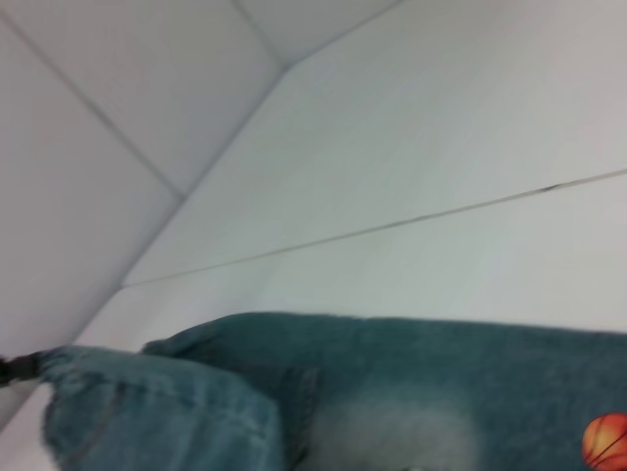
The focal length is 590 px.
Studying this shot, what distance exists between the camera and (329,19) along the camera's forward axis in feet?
3.506

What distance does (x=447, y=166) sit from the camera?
21.09 inches

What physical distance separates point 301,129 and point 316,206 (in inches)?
11.07

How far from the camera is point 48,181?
2.774ft

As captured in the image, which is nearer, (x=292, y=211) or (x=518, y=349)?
(x=518, y=349)

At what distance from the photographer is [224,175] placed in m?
1.004

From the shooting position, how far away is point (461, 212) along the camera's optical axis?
469 mm

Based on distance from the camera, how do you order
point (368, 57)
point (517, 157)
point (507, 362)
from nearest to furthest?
point (507, 362) < point (517, 157) < point (368, 57)

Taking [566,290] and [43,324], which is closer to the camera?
[566,290]

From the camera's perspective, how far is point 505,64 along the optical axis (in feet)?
1.996

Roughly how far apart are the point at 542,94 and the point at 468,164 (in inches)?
3.49

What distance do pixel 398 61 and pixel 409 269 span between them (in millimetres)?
467

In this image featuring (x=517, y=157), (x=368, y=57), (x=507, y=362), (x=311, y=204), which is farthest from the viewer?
(x=368, y=57)

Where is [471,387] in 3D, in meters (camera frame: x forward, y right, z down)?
(0.329, 0.084, 0.083)

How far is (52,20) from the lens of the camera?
0.853m

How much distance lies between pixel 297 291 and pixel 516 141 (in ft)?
0.763

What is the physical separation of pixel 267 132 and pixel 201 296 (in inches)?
16.11

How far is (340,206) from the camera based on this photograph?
0.622m

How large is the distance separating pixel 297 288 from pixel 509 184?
0.214m

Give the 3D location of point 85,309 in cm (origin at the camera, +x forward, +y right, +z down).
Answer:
(87.5, -34.3, 10.6)

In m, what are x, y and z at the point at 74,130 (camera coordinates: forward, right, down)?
(0.874, -0.358, -0.156)

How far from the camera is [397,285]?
455 mm

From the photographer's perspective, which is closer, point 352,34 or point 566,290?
point 566,290
